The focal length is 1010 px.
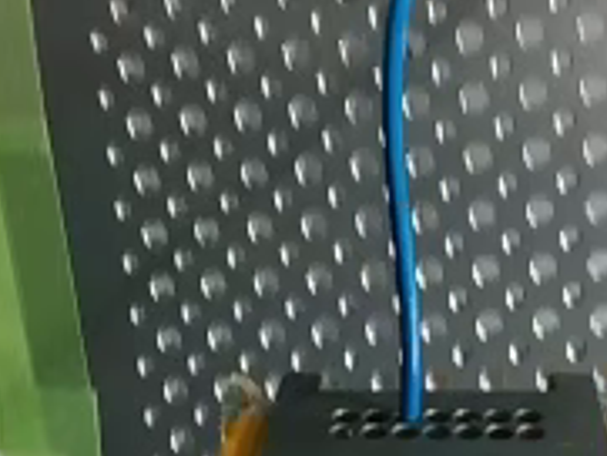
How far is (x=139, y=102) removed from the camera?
371mm

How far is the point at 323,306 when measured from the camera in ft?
1.192

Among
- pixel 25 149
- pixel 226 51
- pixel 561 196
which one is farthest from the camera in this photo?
pixel 25 149

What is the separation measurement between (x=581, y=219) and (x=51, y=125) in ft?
0.630

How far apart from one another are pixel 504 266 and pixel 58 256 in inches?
6.50

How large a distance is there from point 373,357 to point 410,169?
0.227ft

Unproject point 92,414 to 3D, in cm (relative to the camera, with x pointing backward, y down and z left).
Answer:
(-39.4, 7.1, 8.0)

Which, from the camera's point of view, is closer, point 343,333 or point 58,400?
point 343,333

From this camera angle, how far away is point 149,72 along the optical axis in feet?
1.210

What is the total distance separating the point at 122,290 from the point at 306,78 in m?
0.105

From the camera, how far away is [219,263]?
1.218ft

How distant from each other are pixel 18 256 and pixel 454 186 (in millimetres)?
165

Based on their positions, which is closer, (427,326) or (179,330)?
(427,326)

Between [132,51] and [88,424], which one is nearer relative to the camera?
[132,51]

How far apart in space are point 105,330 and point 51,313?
22 millimetres

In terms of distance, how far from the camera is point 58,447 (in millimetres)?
399

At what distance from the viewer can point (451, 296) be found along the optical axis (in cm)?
35.1

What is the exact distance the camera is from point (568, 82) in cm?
33.1

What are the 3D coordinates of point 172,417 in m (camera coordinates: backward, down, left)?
(-0.385, 0.072, 0.049)

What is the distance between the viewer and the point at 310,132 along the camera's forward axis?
0.356 meters

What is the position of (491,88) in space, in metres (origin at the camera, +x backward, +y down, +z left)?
(-0.338, -0.047, -0.063)

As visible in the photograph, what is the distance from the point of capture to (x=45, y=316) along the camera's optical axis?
15.46 inches

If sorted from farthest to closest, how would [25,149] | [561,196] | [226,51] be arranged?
[25,149], [226,51], [561,196]
